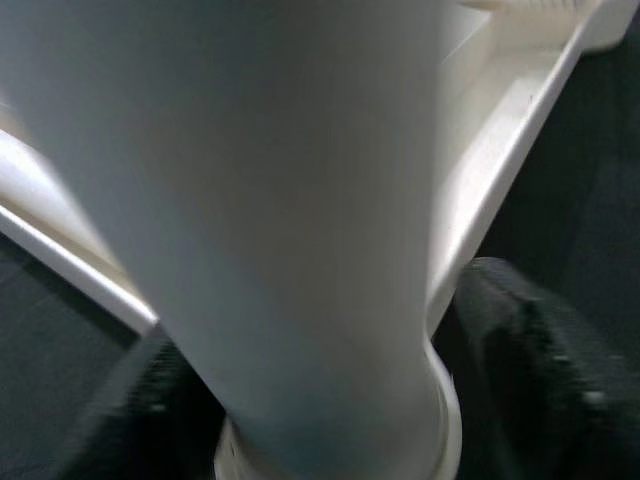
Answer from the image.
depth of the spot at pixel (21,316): 7.1 inches.
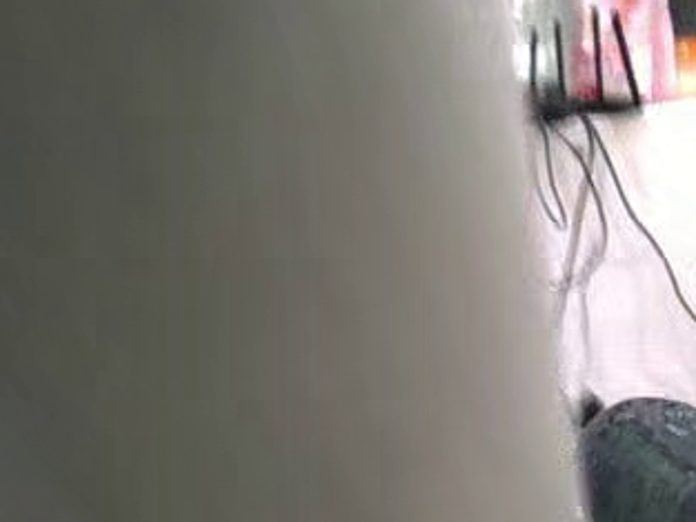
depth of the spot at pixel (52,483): 1.8 inches.
